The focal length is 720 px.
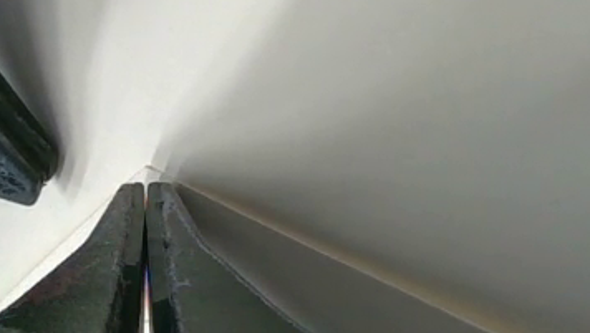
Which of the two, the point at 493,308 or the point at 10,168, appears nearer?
the point at 493,308

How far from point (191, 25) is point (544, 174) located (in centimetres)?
6.5

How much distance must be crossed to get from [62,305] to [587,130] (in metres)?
0.065

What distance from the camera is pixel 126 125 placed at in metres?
0.152

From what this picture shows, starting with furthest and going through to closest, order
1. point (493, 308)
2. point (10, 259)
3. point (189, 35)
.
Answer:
1. point (10, 259)
2. point (189, 35)
3. point (493, 308)

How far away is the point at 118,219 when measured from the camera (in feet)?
0.378

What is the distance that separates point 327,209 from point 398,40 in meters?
0.032

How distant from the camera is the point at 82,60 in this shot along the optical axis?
6.19 inches

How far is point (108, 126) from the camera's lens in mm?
158

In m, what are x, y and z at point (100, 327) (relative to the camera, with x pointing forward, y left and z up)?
(0.077, 0.021, -0.017)

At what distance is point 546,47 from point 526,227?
2.4 cm

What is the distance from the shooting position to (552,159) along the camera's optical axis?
94mm

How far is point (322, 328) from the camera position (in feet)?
0.424

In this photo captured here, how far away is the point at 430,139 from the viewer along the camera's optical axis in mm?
104

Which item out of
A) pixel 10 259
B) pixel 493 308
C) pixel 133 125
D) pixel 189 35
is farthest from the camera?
pixel 10 259

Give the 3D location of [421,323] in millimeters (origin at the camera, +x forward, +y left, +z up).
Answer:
(115, -18, -23)

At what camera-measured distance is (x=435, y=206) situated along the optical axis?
0.107 meters

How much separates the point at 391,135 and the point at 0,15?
12.0 centimetres

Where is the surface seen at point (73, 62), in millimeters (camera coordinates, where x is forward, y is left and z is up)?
(160, 51, 24)

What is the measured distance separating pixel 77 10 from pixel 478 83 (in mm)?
94

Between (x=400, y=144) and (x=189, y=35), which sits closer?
(x=400, y=144)

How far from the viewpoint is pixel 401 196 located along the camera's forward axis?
11.0 cm
